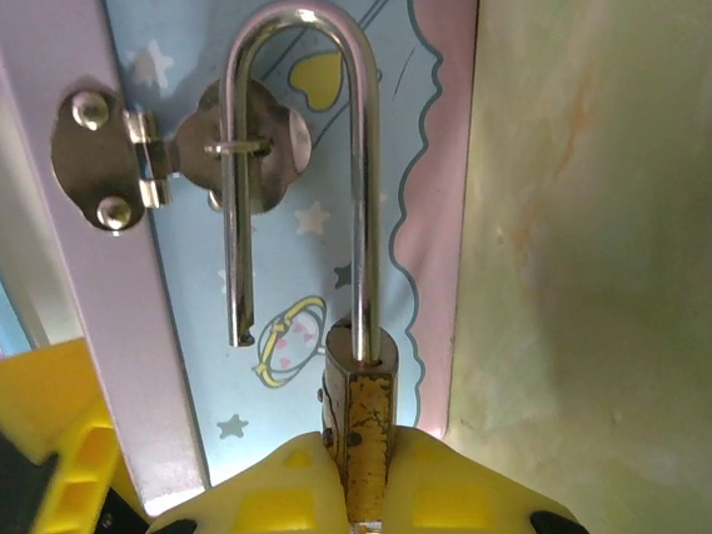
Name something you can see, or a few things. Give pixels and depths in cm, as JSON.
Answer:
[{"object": "padlock", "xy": [366, 403], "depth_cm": 7.7}, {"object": "hasp", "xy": [252, 146], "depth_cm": 7.4}, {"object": "cartoon tin", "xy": [314, 259], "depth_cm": 9.1}]

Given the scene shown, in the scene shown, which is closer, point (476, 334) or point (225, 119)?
point (225, 119)

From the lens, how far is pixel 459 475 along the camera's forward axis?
0.073m

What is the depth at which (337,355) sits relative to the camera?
0.265 feet

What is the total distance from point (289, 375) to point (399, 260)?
33mm

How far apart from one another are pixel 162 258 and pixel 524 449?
7.4 centimetres

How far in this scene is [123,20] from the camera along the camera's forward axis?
0.228 feet

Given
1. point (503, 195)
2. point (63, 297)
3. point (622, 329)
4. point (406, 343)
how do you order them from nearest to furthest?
point (622, 329) < point (503, 195) < point (406, 343) < point (63, 297)

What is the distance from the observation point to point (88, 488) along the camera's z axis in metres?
0.116

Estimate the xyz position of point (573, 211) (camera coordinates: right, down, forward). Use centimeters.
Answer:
(3.0, -0.8, 6.7)

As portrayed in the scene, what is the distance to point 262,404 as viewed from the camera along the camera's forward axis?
102 mm

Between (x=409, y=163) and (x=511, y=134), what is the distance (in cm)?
1.9

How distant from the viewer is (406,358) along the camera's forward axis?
0.361 feet

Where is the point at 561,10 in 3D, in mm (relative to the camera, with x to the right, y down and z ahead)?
(27, -34, 64)

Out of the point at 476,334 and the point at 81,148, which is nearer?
the point at 81,148

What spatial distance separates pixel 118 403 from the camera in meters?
0.096

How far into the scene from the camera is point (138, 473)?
0.339 ft

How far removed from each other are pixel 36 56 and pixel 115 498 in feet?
0.517
